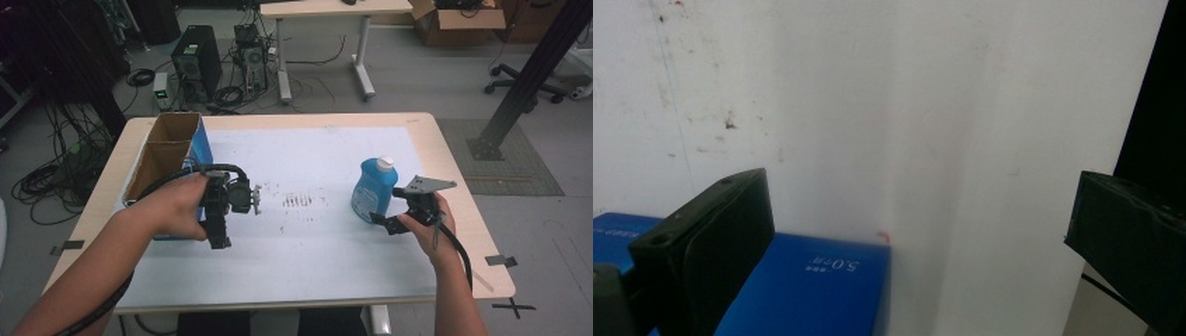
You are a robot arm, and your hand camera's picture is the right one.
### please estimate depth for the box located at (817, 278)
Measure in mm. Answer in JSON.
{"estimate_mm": 193}

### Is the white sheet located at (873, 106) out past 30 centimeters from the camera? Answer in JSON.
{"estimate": false}

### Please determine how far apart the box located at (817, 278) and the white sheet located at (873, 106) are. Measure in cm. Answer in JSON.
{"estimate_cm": 11.6}

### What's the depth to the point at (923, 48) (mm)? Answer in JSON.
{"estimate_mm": 180}

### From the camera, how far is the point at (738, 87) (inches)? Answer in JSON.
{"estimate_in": 8.0}

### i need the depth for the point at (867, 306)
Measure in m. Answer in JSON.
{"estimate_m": 0.174}

